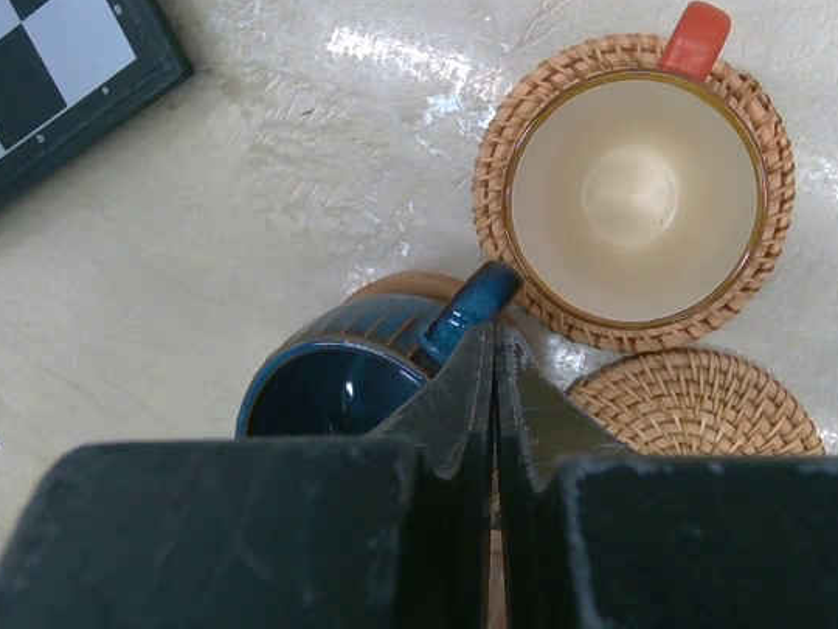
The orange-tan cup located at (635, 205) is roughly 64 mm across.
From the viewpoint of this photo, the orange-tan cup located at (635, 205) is 199 mm away.
